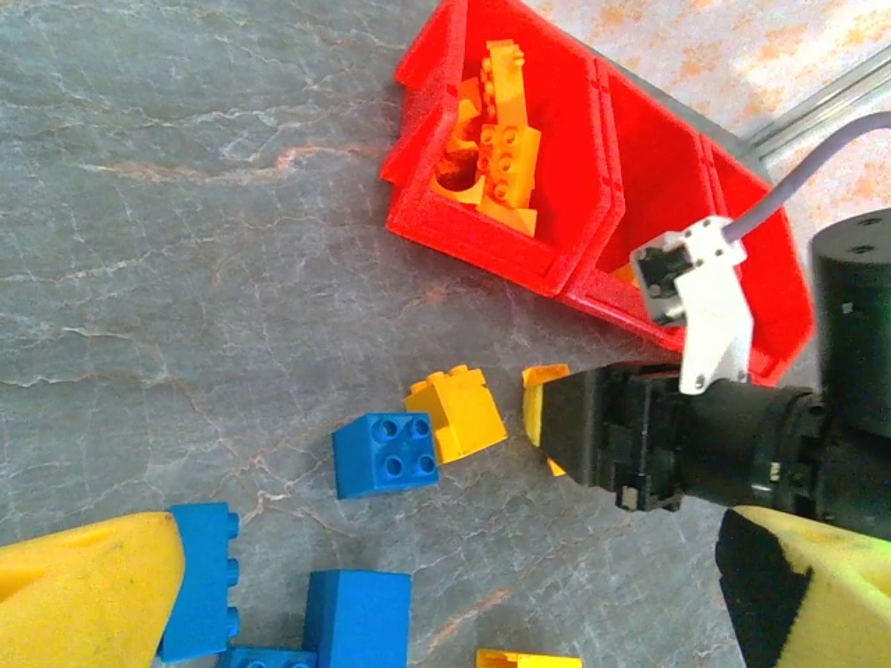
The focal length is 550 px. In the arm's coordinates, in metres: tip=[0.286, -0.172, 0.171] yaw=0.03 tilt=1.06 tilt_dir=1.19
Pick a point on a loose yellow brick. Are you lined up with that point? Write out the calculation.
Loose yellow brick: pixel (453, 412)
Where the gripper would land if lowered vertically: (234, 575)
Offset right in the image ≈ 0.092 m
Offset up in the image ≈ 0.076 m
Image right, in the arm's axes = (cos(yaw), sin(yaw)) = (cos(0.03), sin(0.03)) = (1.000, 0.030)
Image up, in the arm's axes = (-sin(yaw), cos(yaw)) = (-0.030, 1.000)
Move = offset right * image right + offset up * image up = 0.092 * (1.000, 0.030) + 0.076 * (-0.030, 1.000) = (0.090, 0.079) m
New position = tip + move = (0.286, -0.172) + (0.090, 0.079) = (0.376, -0.093) m
Length of the move = sqrt(0.090^2 + 0.079^2) = 0.120 m
Lined up (within 0.02 m)? 0.120 >= 0.02, so no
